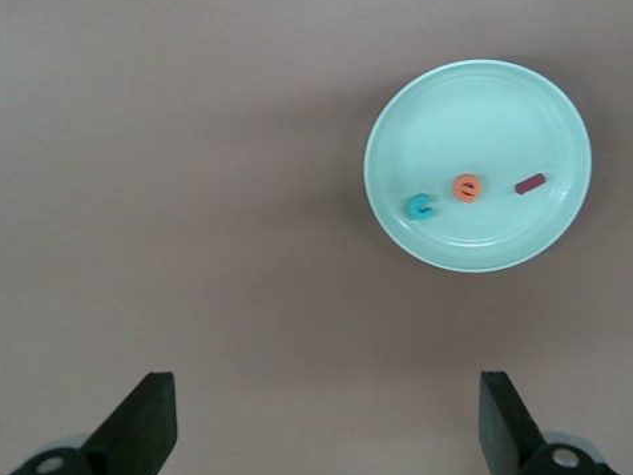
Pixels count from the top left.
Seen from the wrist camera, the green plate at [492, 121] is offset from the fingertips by 13 cm to the right.
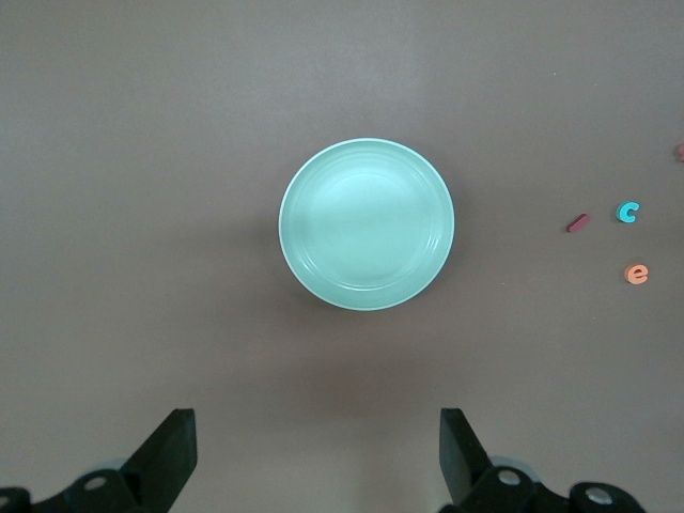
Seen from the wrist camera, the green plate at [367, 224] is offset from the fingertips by 4 cm to the right.
